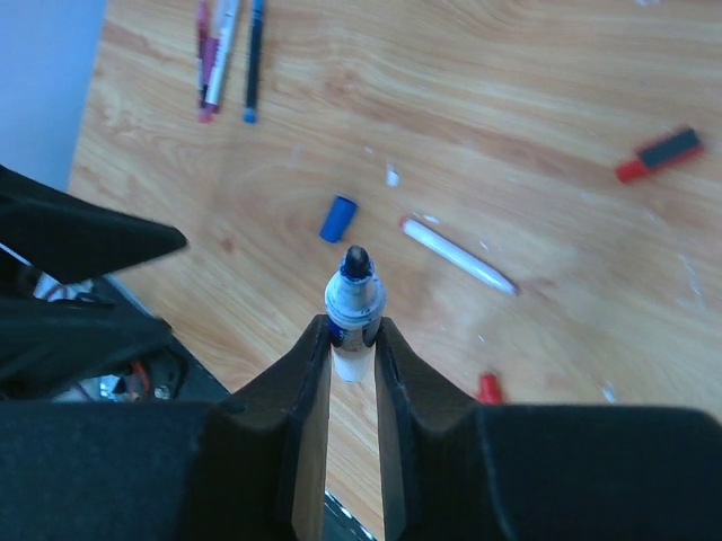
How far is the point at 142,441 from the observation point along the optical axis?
3.2 centimetres

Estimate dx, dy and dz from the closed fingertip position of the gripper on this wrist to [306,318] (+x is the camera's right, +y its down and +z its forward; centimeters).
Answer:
(-3.3, 1.9, 18.7)

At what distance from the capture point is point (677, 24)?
0.671 ft

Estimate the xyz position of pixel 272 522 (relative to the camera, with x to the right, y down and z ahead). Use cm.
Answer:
(-1.1, 3.3, 5.7)

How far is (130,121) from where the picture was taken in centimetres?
49.4

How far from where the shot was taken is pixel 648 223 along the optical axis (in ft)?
0.689

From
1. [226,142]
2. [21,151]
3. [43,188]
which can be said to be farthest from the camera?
[21,151]

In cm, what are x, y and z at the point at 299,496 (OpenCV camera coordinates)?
(-0.8, 3.2, 6.0)

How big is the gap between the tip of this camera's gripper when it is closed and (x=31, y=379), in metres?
0.138

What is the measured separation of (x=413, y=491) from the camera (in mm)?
57

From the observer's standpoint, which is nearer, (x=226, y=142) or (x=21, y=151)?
(x=226, y=142)

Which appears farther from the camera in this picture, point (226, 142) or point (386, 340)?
point (226, 142)

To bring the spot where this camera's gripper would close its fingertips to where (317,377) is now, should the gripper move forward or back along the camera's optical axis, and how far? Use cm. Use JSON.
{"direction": "back", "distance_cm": 5.5}

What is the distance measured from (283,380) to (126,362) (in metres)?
0.436

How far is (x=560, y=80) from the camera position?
0.234 metres

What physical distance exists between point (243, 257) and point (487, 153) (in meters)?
0.222

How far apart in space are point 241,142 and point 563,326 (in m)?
0.294

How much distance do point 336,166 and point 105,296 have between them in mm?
347

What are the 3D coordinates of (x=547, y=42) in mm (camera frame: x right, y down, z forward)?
(104, -124, 238)

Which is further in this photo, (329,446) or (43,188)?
(329,446)

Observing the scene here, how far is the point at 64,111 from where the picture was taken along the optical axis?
23.47 inches

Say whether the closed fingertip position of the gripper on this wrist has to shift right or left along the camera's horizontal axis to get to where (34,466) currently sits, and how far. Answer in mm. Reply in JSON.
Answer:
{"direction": "left", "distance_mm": 17}

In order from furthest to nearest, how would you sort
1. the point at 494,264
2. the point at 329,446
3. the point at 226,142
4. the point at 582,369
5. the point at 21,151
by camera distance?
the point at 21,151 > the point at 226,142 > the point at 329,446 > the point at 494,264 > the point at 582,369

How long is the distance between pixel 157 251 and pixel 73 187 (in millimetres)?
470

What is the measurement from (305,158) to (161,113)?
217mm

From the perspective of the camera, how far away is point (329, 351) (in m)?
0.121

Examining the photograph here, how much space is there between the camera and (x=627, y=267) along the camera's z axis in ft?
0.704
